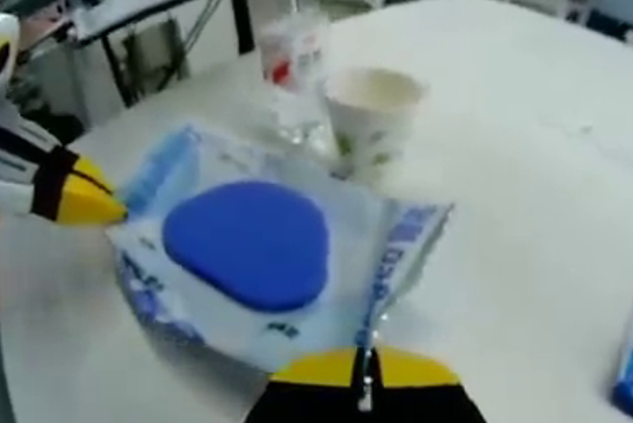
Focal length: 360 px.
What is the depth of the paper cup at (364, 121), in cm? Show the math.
Real size ≈ 6.1 cm
Edges: (327, 108), (408, 137)
Size in pixels = √((408 − 327)² + (137 − 108)²) = 86 px
Distance from the camera = focal length × real size / size in pixels = 360 × 6.1 / 86 = 25.5 cm
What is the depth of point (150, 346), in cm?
18.7
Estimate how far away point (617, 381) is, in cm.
14.7
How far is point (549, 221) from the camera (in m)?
0.257
